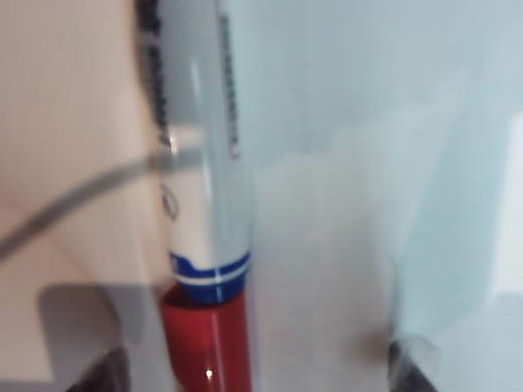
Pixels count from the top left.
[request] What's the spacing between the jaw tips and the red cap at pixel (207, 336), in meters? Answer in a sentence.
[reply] The red cap at pixel (207, 336) sits 0.012 m from the gripper's fingertips.
